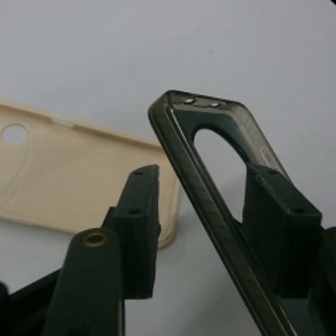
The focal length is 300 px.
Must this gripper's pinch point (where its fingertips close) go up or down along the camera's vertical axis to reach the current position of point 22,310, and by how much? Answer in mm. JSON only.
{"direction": "down", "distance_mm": 22}

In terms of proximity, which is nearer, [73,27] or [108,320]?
[108,320]

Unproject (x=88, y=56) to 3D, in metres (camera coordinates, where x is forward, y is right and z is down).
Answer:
(0.275, -0.071, -0.100)

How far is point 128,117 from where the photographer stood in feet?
0.84

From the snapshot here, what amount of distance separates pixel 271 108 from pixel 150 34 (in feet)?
0.46

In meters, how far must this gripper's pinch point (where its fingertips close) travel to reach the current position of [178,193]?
0.12

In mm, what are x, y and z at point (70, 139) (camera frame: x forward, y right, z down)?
(235, -74, -22)

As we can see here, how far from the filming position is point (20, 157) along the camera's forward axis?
0.723 ft

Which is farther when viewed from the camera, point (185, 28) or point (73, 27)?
point (185, 28)

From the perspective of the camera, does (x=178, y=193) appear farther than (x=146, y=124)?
No

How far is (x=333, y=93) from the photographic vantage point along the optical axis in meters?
0.32

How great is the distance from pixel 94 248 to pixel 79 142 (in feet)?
0.59

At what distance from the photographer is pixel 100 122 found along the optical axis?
247 millimetres

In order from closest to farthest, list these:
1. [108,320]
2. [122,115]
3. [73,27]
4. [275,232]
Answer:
1. [108,320]
2. [275,232]
3. [122,115]
4. [73,27]

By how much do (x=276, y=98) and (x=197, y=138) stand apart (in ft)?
0.34

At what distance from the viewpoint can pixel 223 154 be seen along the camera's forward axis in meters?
0.26

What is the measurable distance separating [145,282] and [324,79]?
33.4 centimetres

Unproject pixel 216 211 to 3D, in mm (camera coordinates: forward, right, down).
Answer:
(92, 15, 13)

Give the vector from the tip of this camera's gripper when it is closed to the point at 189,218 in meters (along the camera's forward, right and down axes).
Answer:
(0.115, 0.003, 0.031)

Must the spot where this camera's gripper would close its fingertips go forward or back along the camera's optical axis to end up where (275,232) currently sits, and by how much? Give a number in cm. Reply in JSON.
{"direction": "back", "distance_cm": 3.6}

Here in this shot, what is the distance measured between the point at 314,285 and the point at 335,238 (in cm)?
1.2

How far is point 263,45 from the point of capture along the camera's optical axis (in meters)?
0.33

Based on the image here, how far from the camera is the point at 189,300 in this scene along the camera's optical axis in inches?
8.01

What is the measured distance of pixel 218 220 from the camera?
8.8 cm

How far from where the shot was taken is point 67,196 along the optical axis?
0.22m

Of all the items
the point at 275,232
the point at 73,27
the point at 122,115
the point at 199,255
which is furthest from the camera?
the point at 73,27
